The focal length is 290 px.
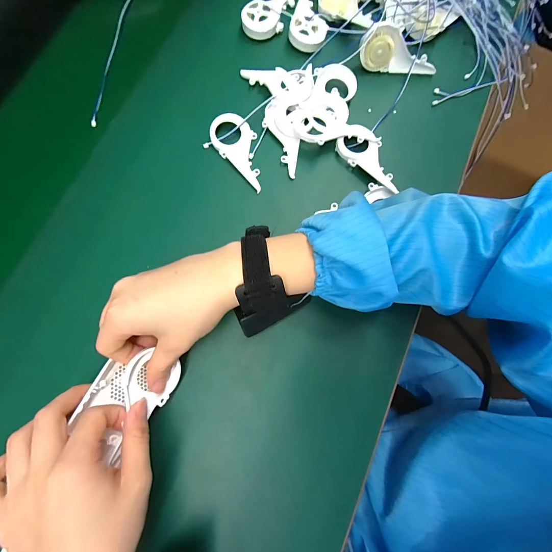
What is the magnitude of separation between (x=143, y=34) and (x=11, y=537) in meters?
0.494

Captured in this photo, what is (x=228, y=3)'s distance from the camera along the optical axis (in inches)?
14.27

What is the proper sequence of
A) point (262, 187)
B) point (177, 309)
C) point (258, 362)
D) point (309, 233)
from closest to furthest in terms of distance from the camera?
point (177, 309)
point (309, 233)
point (258, 362)
point (262, 187)

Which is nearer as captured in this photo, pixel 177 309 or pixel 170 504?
pixel 177 309

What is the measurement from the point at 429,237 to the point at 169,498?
0.306m

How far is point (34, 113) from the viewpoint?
0.326 m

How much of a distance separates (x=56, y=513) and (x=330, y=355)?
227 mm

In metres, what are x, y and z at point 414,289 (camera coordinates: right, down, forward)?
(0.112, 0.011, 0.236)

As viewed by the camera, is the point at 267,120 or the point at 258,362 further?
the point at 267,120

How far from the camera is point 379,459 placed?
0.981ft

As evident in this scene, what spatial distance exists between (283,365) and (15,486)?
20.8 centimetres

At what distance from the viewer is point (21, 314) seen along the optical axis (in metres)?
0.296

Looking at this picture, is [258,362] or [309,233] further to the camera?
[258,362]

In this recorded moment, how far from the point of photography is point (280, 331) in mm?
289

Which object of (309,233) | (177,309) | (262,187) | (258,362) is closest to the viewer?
(177,309)

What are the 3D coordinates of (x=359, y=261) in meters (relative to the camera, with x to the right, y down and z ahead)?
(0.059, -0.010, 0.204)

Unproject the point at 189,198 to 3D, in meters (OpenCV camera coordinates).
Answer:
(-0.095, -0.085, 0.319)

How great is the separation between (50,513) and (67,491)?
0.014 m

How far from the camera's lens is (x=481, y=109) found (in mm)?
345

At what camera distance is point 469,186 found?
0.707 meters

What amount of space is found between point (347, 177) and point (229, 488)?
1.073 ft

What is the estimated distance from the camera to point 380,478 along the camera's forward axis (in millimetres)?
285

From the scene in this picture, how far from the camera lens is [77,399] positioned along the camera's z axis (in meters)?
0.230
